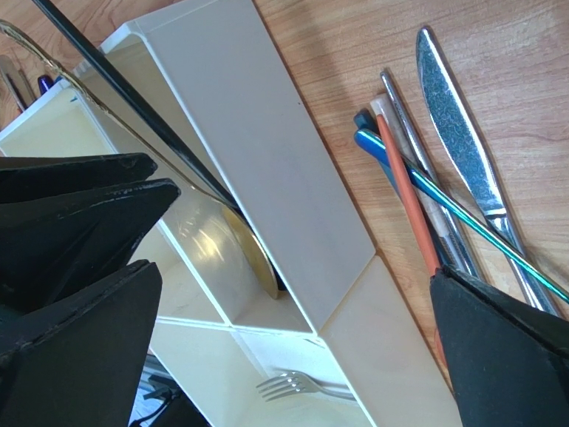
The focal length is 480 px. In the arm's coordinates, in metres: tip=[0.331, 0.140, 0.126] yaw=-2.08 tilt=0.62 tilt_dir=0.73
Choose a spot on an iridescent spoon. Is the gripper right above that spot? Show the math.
Iridescent spoon: at (368, 142)
Going straight down, the gripper lands at: (429, 121)
Offset right in the picture ≈ -0.025 m
Offset up in the picture ≈ -0.013 m
Picture right, in the arm's axes = (cos(yaw), sin(yaw)) = (cos(-2.08), sin(-2.08)) = (-0.487, -0.873)
Picture up, in the arm's axes = (-sin(yaw), cos(yaw)) = (0.873, -0.487)
Move = offset right · picture right + offset up · picture up = -0.025 · (-0.487, -0.873) + (-0.013) · (0.873, -0.487) = (0.001, 0.028) m
Goal = tip + move = (0.331, 0.140) + (0.001, 0.028) = (0.332, 0.168) m
Distance to move = √(0.001² + 0.028²) = 0.028 m
Lined up (within 0.02 m)? 0.028 ≥ 0.02, so no
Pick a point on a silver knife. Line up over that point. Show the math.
Silver knife: at (457, 129)
Going straight down, the gripper lands at: (429, 121)
Offset right in the picture ≈ 0.013 m
Offset up in the picture ≈ 0.001 m
Picture right, in the arm's axes = (cos(yaw), sin(yaw)) = (cos(-2.08), sin(-2.08)) = (-0.487, -0.873)
Picture up, in the arm's axes = (-sin(yaw), cos(yaw)) = (0.873, -0.487)
Move = offset right · picture right + offset up · picture up = 0.013 · (-0.487, -0.873) + 0.001 · (0.873, -0.487) = (-0.005, -0.012) m
Goal = tip + move = (0.331, 0.140) + (-0.005, -0.012) = (0.326, 0.128) m
Distance to move = √((-0.005)² + (-0.012)²) = 0.013 m
Lined up before moving (within 0.02 m)? 0.013 < 0.02, so yes
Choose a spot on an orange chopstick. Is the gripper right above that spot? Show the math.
Orange chopstick: at (407, 194)
Going straight down, the gripper lands at: (429, 121)
Offset right in the picture ≈ -0.001 m
Offset up in the picture ≈ -0.034 m
Picture right, in the arm's axes = (cos(yaw), sin(yaw)) = (cos(-2.08), sin(-2.08)) = (-0.487, -0.873)
Picture up, in the arm's axes = (-sin(yaw), cos(yaw)) = (0.873, -0.487)
Move = offset right · picture right + offset up · picture up = -0.001 · (-0.487, -0.873) + (-0.034) · (0.873, -0.487) = (-0.029, 0.017) m
Goal = tip + move = (0.331, 0.140) + (-0.029, 0.017) = (0.302, 0.157) m
Distance to move = √((-0.029)² + 0.017²) = 0.034 m
Lined up (within 0.02 m)? 0.034 ≥ 0.02, so no
